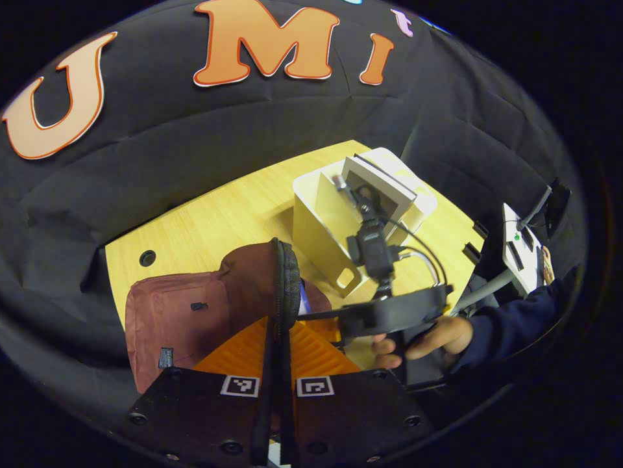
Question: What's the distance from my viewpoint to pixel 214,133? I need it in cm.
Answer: Its depth is about 40.1 cm.

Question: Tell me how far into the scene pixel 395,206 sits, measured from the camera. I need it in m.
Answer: The depth is 0.352 m.

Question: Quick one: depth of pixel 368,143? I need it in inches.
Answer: The depth is 37.0 in.

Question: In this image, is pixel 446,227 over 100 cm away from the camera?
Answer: Nope

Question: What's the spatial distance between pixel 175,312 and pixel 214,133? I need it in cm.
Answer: About 45.6 cm, straight-line.

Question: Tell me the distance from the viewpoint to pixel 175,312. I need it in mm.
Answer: Its depth is about 297 mm.

